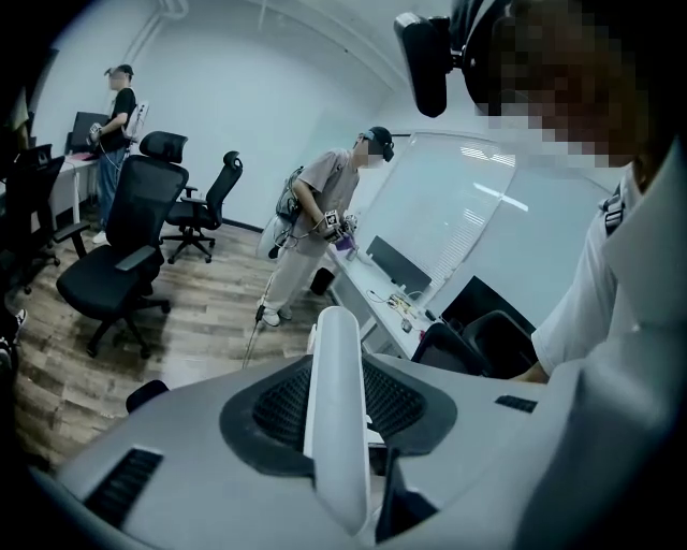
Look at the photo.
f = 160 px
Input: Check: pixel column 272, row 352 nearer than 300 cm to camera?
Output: yep
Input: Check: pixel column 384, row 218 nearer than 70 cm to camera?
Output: nope
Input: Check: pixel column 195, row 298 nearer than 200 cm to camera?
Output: yep
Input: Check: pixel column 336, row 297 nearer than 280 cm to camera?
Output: yep
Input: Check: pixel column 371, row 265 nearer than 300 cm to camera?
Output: yep
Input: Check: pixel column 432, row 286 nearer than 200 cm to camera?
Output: yep
